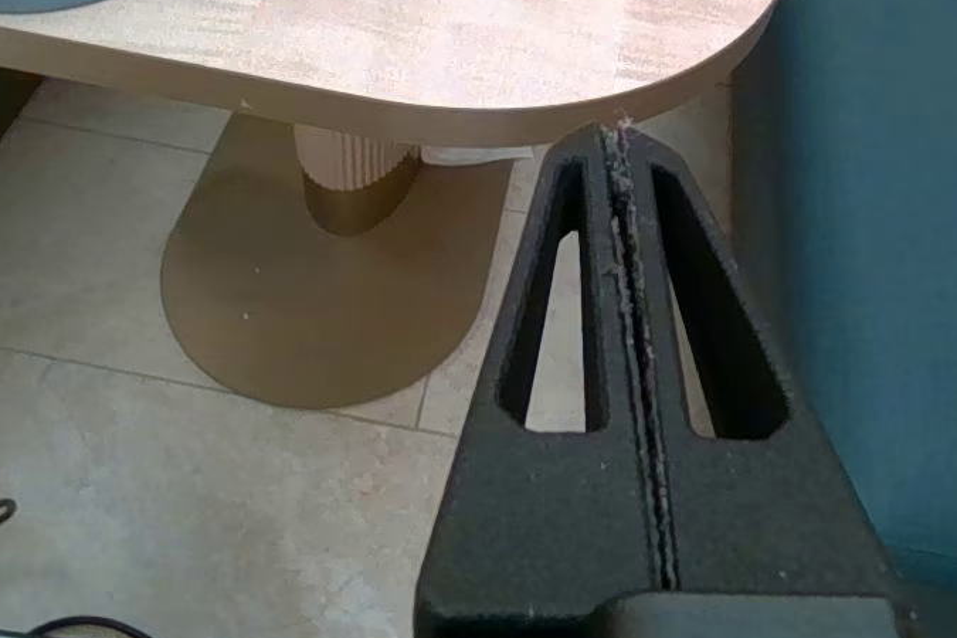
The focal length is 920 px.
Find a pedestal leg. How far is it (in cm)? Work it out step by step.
Pixel: (329, 241)
Edge pixels: (167, 243), (481, 298)
Apparent size = √((481 - 167)² + (298 - 243)²) = 319 px
Physical size ≈ 40.1 cm
Distance from the camera = focal length × physical size / apparent size = 920 × 40.1 / 319 = 115.6 cm
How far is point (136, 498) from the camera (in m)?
0.94
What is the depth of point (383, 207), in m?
1.17
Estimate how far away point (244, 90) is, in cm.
30.9
